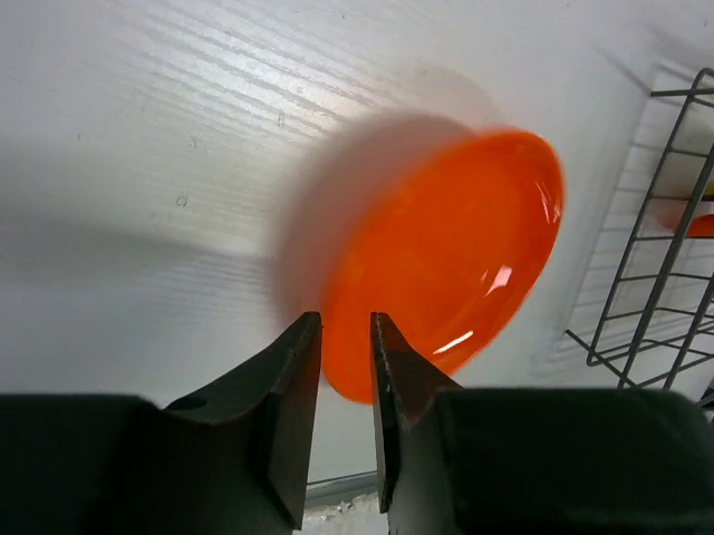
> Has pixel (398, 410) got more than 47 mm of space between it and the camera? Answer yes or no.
Yes
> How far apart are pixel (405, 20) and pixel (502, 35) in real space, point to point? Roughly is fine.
54 mm
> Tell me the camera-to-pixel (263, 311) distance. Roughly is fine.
186 mm
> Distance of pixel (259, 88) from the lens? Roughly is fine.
150 mm
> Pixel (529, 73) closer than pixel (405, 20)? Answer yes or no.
No
